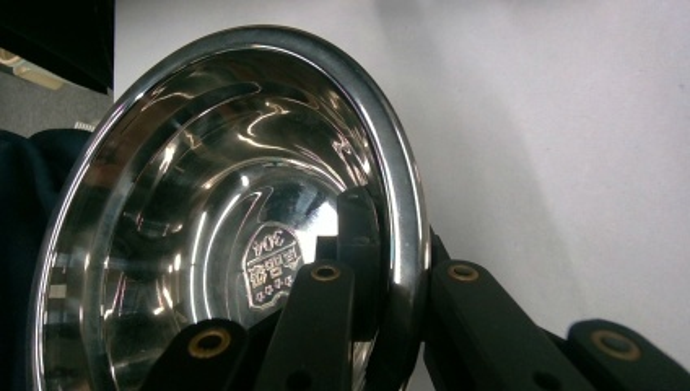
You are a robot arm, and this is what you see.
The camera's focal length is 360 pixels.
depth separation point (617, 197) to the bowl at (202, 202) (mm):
54
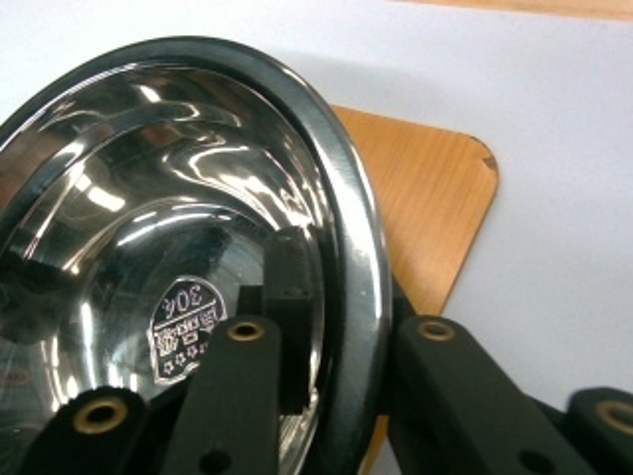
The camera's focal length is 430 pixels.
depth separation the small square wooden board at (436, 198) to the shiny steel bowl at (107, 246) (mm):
26
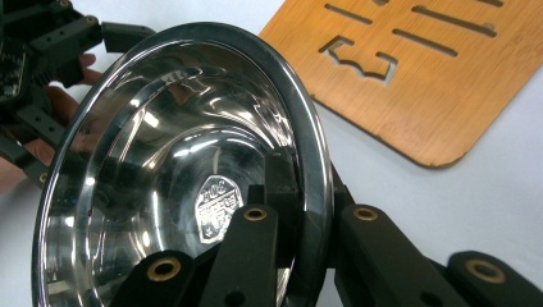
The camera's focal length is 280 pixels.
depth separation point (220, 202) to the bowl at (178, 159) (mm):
22
